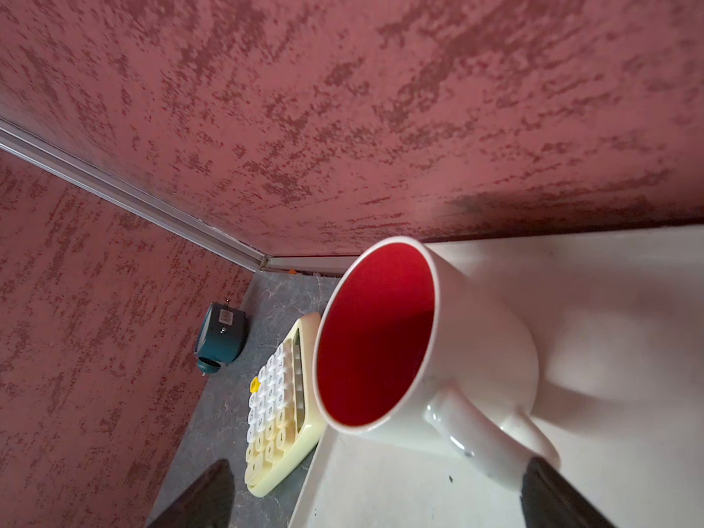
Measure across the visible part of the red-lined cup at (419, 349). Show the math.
Physical size ≈ 10.9 cm
Endpoints: (323, 317), (536, 388)
Apparent size = √((536 - 323)² + (388 - 317)²) = 225 px
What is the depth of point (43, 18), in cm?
18.0
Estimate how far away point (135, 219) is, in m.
0.596
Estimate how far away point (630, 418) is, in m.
0.133
